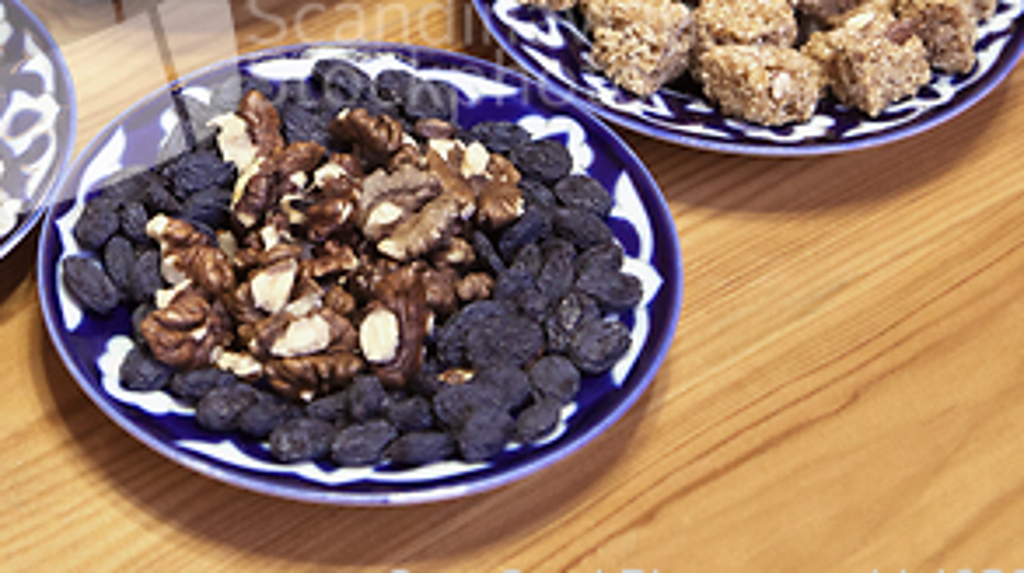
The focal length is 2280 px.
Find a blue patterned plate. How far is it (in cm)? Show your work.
Position in the image: (361, 483)
Edges: (47, 288), (676, 267)
Span in the image = sqrt((676 - 47)^2 + (288 - 267)^2) = 629 px
True span ≈ 16.0 cm
Depth = focal length * true span / span in the image = 2280 * 16.0 / 629 = 58.0 cm
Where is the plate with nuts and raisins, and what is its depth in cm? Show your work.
Position in the image: (361, 274)
Edges: (40, 267), (676, 281)
Span in the image = sqrt((676 - 40)^2 + (281 - 267)^2) = 636 px
True span ≈ 16.2 cm
Depth = focal length * true span / span in the image = 2280 * 16.2 / 636 = 58.1 cm
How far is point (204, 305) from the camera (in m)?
0.573
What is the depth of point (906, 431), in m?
0.577
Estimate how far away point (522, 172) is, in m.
0.607
